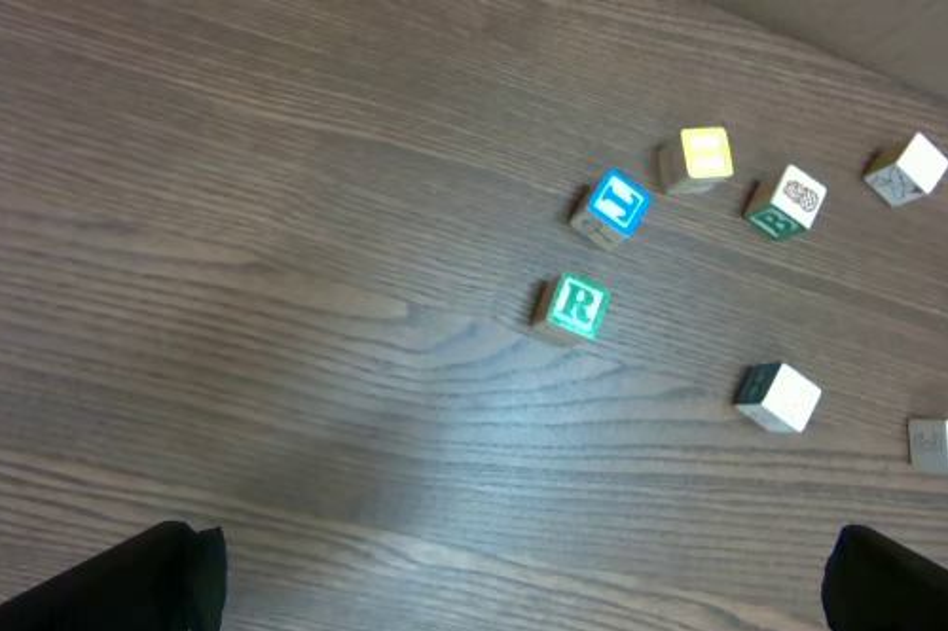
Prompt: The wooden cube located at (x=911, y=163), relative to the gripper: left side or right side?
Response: right

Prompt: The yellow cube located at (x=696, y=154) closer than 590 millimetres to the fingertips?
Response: Yes.

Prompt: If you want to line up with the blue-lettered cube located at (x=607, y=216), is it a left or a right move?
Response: right

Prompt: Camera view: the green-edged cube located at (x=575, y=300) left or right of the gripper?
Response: right

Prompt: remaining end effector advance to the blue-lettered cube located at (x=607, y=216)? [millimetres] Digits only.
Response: 269

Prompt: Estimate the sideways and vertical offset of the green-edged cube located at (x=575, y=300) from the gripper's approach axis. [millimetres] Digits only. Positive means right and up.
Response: [42, -54]

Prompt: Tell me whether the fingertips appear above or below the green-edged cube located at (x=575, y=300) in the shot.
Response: Below.

